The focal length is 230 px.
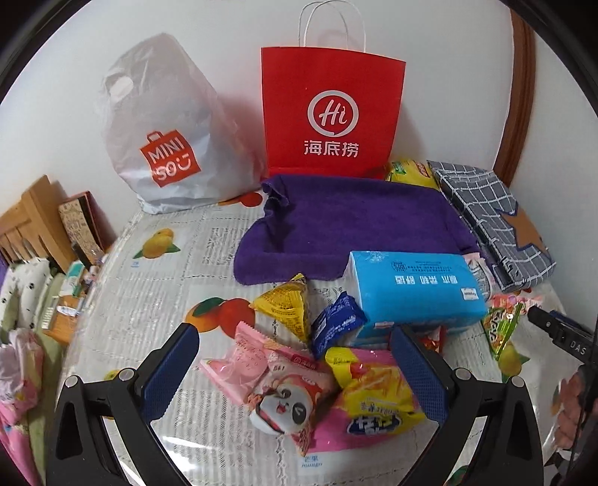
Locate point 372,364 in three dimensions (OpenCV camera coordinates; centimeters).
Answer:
(5.8, 7.8, 15.2)

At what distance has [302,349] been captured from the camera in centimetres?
20.2

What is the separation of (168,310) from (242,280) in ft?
0.331

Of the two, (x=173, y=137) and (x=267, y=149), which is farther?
(x=267, y=149)

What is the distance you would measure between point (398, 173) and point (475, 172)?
24.1cm

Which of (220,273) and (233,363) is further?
(220,273)

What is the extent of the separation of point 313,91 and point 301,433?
1.356ft

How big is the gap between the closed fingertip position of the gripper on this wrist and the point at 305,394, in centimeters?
6.0

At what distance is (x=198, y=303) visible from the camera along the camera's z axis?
25.1cm

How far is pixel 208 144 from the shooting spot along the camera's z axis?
298 millimetres

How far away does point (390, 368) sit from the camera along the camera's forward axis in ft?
0.466

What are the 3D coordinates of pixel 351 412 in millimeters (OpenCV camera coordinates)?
(39, 106, 131)

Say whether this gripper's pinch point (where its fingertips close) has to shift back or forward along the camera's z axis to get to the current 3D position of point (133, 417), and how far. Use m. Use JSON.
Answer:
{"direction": "back", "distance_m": 0.088}

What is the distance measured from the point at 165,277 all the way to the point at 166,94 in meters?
0.254

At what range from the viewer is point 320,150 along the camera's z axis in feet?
1.195

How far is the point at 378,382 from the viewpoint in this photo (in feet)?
0.447

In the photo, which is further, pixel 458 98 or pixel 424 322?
pixel 458 98

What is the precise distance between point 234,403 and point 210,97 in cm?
39.6

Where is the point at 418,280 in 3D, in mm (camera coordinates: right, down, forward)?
(120, 21, 201)

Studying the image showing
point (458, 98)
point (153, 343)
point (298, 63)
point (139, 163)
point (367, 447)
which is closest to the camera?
point (367, 447)

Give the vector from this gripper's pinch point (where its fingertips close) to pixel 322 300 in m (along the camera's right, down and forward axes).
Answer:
(0.031, 0.011, 0.125)

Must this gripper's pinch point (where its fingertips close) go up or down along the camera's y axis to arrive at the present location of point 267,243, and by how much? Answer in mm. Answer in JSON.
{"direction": "up", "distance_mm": 54}

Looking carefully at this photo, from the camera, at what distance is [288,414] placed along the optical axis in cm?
13.0

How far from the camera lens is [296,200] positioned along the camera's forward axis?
15.35 inches

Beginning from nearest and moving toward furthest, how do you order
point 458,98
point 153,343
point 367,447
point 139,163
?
point 367,447
point 153,343
point 139,163
point 458,98

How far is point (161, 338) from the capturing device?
0.216 m

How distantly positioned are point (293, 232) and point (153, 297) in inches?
8.51
